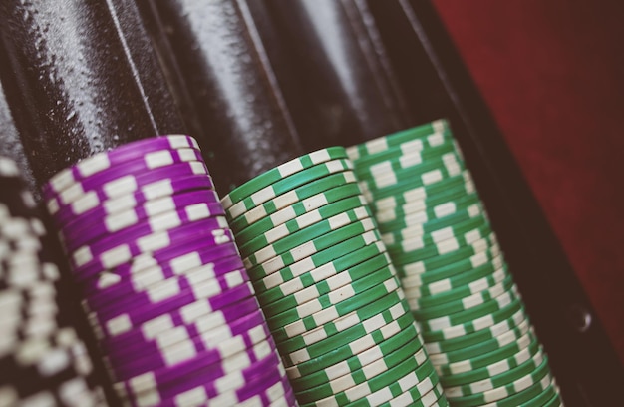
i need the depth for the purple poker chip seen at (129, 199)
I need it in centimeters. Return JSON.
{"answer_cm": 17.1}
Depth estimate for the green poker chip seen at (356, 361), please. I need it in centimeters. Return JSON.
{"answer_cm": 19.1}
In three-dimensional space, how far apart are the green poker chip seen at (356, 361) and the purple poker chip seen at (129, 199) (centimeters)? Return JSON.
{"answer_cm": 7.2}
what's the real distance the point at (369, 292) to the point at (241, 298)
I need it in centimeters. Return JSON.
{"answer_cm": 3.6}
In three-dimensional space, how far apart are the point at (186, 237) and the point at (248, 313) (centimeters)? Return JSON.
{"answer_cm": 2.4}
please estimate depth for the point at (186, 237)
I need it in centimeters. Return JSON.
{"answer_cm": 17.4}
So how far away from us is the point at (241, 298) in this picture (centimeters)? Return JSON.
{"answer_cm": 17.8}
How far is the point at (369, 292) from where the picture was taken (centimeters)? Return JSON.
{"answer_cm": 19.4}
